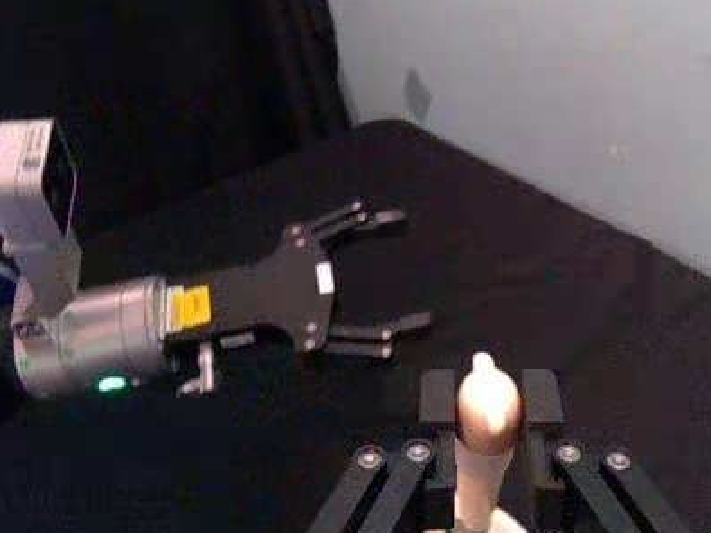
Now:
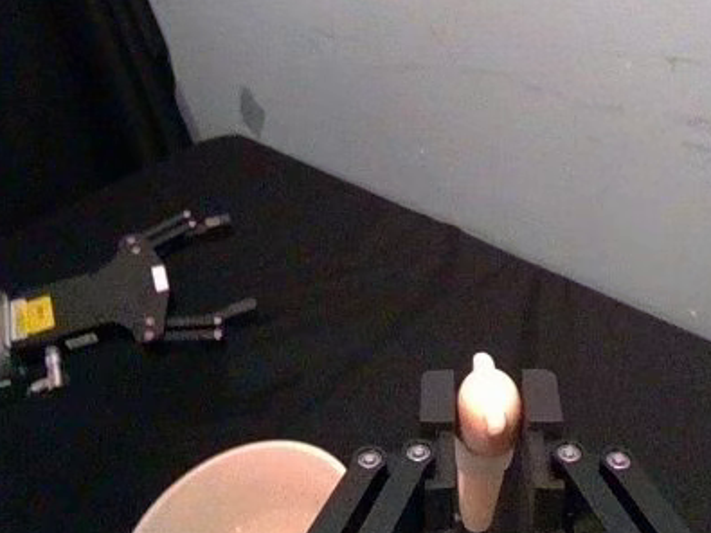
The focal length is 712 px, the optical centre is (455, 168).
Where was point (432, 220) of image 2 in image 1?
[619, 231]
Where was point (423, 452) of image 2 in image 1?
on the gripper
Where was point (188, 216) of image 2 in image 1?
[357, 209]
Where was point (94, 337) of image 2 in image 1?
[250, 339]
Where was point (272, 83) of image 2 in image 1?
[442, 67]
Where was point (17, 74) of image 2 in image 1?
[189, 50]
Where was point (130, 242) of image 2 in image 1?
[294, 233]
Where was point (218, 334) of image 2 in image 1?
[386, 351]
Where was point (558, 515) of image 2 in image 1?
on the gripper
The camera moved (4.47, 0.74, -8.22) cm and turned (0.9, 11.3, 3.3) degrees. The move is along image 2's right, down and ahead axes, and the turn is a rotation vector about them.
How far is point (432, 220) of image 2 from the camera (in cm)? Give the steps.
Match in image 1: (619, 231)
Lens distortion: small
Without the rotation = (619, 231) rotated by (-0.9, -11.3, -3.3) degrees = (480, 235)
Shift in x = 480 - 432 = 48 px
Pixels from centre = 480 - 455 = 25 px
Depth = (focal length × move right - pixels from centre × move ahead) / shift = (712 × 4.47 - 25 × (-8.22)) / 48 = (3182.64 - (-205.5)) / 48 = 3388.14 / 48 = 70.6 cm
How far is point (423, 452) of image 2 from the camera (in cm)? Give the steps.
Match in image 1: it moves with the camera, so can't triangulate
Depth by eye ≈ 13.5 cm
